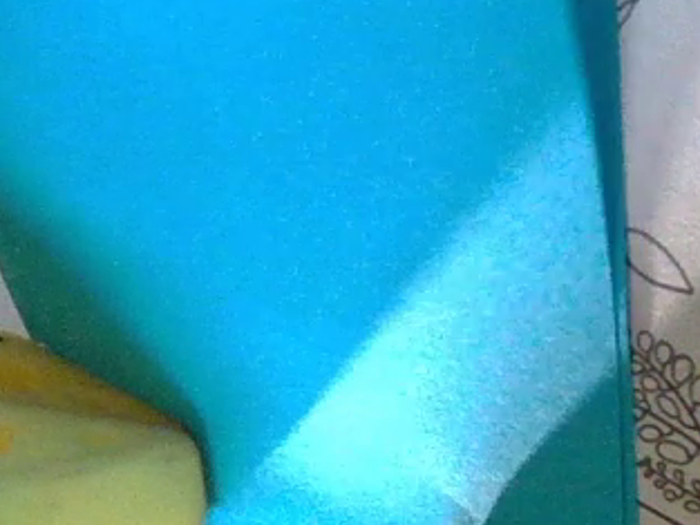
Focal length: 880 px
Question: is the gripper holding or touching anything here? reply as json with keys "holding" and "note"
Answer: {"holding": "unclear", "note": "a yellowish rounded shape that may be a gripper finger sits right by a flat blue surface, but a grip can't be confirmed"}

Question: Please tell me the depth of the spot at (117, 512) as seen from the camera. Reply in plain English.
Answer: The spot at (117, 512) sits 10.8 centimeters from the camera.

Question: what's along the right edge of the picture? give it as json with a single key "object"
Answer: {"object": "pale surface with dark line drawings of leaves and small loops"}

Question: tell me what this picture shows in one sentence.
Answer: a close-up of a flat blue and teal surface with a bright patch of light across it, a yellow-green rounded shape at the lower left and a pale leaf-patterned surface on the right.

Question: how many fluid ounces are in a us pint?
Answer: 16 fluid ounces

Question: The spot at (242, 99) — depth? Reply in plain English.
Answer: In camera coordinates, the spot at (242, 99) has a depth of 9.4 centimeters.

